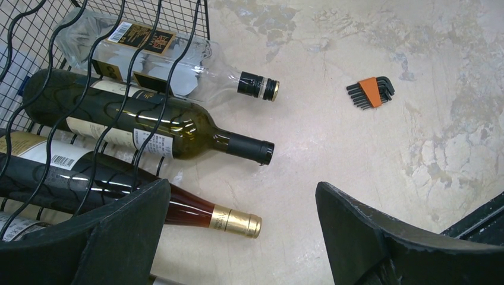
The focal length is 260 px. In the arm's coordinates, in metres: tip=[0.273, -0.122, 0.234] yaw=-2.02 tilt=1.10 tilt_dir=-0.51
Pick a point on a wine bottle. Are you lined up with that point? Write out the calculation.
Wine bottle: pixel (188, 136)
Where the gripper would land if it went straight down: (230, 201)
Offset right in the image ≈ -0.054 m
Offset up in the image ≈ 0.071 m
Image right, in the arm's axes = (cos(yaw), sin(yaw)) = (cos(-2.02), sin(-2.02)) = (-0.434, -0.901)
Image up, in the arm's axes = (-sin(yaw), cos(yaw)) = (0.901, -0.434)
Move = offset right × image right + offset up × image up = -0.054 × (-0.434, -0.901) + 0.071 × (0.901, -0.434) = (0.087, 0.018) m
Target = tip + move = (0.273, -0.122) + (0.087, 0.018) = (0.360, -0.104) m
Distance to move = √(0.087² + 0.018²) = 0.089 m
Lined up (within 0.02 m)? 0.089 ≥ 0.02, so no
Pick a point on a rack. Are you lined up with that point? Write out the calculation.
Rack: pixel (35, 32)
Where the gripper would land if it went straight down: (230, 201)
Offset right in the image ≈ -0.294 m
Offset up in the image ≈ 0.238 m
Image right, in the arm's axes = (cos(yaw), sin(yaw)) = (cos(-2.02), sin(-2.02)) = (-0.434, -0.901)
Image up, in the arm's axes = (-sin(yaw), cos(yaw)) = (0.901, -0.434)
Move = offset right × image right + offset up × image up = -0.294 × (-0.434, -0.901) + 0.238 × (0.901, -0.434) = (0.342, 0.162) m
Target = tip + move = (0.273, -0.122) + (0.342, 0.162) = (0.615, 0.040) m
Distance to move = √(0.342² + 0.162²) = 0.378 m
Lined up (within 0.02 m)? 0.378 ≥ 0.02, so no
